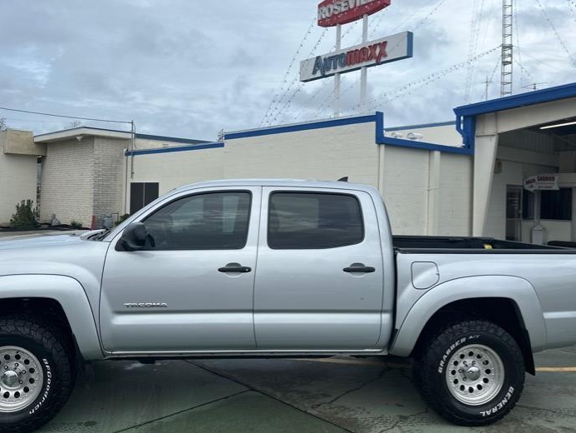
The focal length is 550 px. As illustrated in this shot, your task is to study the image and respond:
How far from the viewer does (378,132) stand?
12.1m

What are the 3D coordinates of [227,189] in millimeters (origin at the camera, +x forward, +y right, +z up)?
(4526, -505, 225)

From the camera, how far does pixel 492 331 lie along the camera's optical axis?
14.7 ft

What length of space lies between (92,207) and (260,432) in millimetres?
19344

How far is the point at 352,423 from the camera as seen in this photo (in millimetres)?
4469

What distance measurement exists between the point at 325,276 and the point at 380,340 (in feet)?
2.25

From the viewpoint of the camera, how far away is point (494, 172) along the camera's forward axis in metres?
15.6

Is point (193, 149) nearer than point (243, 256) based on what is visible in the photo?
No

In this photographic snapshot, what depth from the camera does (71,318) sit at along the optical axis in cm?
411

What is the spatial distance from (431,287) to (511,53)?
3077 centimetres

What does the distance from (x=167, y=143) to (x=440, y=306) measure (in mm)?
20758

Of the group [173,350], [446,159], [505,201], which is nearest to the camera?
[173,350]

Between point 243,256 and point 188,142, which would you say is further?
point 188,142

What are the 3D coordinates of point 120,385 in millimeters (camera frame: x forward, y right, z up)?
(5224, -1600, -1608)

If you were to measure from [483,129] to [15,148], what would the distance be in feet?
69.7

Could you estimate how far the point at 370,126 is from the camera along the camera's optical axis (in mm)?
12322

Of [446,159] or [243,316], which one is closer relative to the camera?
[243,316]

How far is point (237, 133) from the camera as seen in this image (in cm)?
1563

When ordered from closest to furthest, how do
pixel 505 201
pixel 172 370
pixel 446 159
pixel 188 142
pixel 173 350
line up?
pixel 173 350
pixel 172 370
pixel 446 159
pixel 505 201
pixel 188 142

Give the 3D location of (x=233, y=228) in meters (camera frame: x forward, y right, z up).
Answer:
(4.43, -0.44, -0.10)

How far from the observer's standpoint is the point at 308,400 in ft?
16.3

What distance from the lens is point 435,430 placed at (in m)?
4.42

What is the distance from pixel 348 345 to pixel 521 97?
10.8 m
